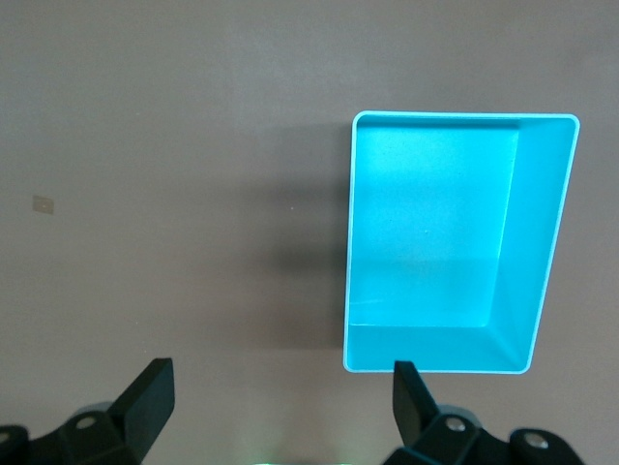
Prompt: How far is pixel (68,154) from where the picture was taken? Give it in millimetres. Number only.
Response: 504

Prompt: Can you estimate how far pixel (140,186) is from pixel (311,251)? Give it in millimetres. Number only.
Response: 255

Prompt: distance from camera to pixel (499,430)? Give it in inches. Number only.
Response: 24.8

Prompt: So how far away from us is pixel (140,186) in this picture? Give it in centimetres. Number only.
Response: 51.6

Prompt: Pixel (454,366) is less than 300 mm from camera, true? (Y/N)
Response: N

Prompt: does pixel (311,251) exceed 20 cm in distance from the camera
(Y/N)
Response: Y

